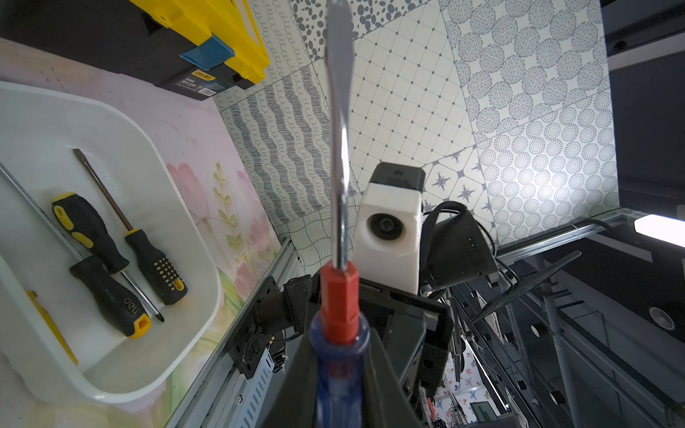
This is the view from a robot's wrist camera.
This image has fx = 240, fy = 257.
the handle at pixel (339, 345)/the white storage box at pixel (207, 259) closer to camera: The handle.
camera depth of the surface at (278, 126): 69.6 cm.
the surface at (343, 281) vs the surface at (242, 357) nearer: The surface at (343, 281).
